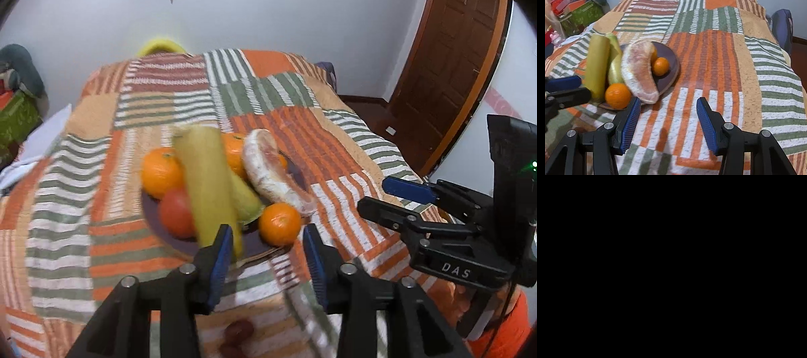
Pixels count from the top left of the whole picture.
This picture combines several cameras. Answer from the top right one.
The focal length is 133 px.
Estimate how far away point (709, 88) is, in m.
0.21
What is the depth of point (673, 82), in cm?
22.6
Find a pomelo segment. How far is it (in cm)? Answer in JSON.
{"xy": [637, 71], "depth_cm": 19.1}
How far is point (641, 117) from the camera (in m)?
0.19
